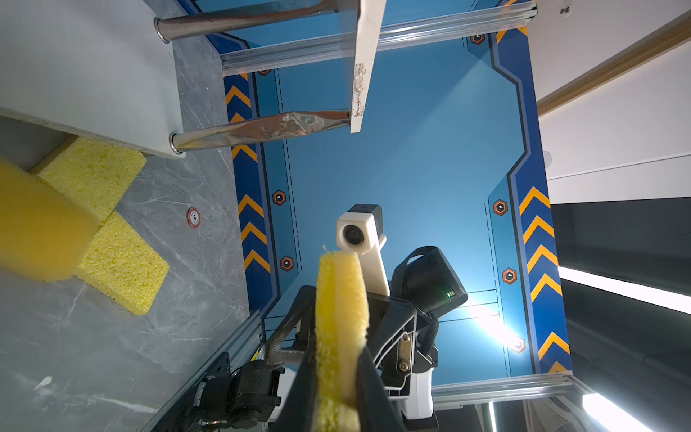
Prompt: Distance, the point at 243,50 to the point at 396,207, in centimeters? Just the number.
Response: 65.1

Prompt: In this picture, how far from the camera is the point at 219,318, in centimeters? Just the number.
Response: 54.8

Prompt: Looking at this photo, is the point at 175,340 farther from the camera than the point at 259,201?
Response: No.

